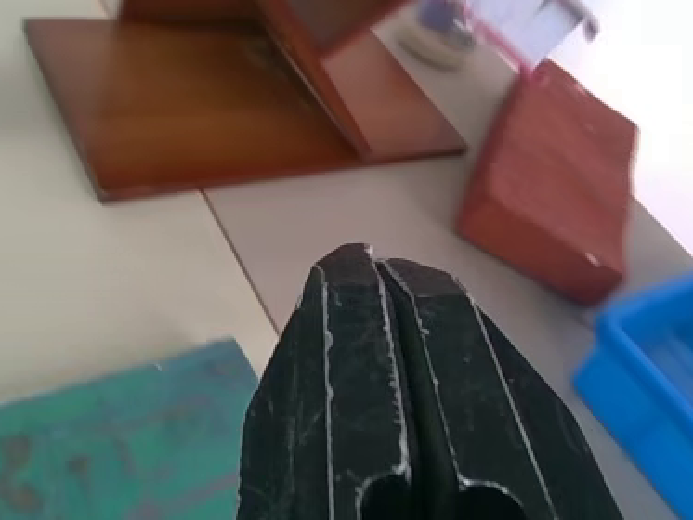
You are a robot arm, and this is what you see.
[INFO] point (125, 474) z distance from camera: 26.1cm
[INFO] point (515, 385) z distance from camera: 7.0cm
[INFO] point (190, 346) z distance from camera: 33.1cm
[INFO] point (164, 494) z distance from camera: 26.2cm
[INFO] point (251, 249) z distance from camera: 38.7cm
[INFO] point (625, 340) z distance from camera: 38.8cm
